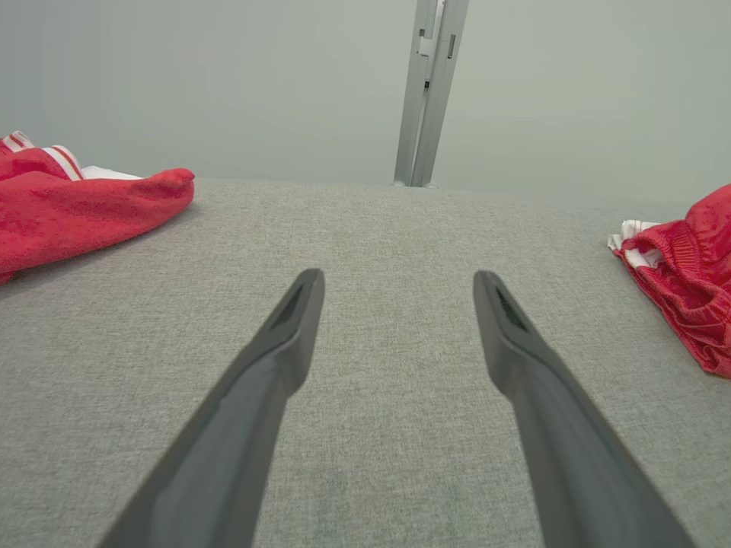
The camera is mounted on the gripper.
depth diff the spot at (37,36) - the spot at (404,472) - 362 mm
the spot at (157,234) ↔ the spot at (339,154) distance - 451 mm
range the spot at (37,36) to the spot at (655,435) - 837 mm
